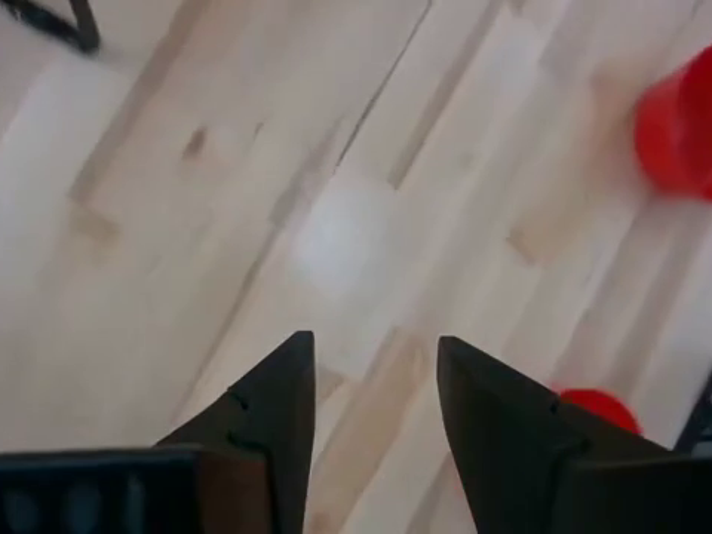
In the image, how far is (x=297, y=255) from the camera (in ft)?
1.037

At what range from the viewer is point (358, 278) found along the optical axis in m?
0.328

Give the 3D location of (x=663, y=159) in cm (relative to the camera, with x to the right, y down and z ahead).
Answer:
(22.6, -7.9, 35.8)

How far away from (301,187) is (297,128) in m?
0.038

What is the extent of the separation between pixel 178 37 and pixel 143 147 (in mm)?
70

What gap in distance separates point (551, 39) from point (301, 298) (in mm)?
263

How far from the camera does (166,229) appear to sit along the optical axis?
293mm

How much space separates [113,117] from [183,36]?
65mm

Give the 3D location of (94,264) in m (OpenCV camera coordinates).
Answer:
(-0.158, -0.001, 0.283)

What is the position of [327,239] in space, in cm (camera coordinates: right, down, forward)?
(-1.9, -1.8, 32.1)

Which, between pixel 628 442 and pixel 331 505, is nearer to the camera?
pixel 628 442

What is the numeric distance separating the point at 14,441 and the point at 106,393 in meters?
0.058

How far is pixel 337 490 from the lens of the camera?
334mm

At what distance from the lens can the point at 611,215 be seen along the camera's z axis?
1.250ft

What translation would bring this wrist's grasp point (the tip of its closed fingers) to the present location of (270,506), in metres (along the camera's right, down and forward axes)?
(-0.017, 0.011, -0.047)

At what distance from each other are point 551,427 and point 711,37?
0.467 meters

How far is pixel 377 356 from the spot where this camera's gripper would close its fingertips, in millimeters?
230

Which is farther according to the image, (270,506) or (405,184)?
(405,184)

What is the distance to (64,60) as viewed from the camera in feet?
0.893

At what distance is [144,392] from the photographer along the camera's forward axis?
0.295 m

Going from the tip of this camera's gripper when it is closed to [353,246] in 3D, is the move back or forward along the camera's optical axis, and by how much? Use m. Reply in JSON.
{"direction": "forward", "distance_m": 0.217}

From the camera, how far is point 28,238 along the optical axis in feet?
0.893

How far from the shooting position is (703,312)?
1.345 feet

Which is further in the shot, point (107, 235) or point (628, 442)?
point (107, 235)

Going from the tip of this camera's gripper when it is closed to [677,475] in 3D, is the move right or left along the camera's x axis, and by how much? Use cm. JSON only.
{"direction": "right", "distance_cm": 2.2}
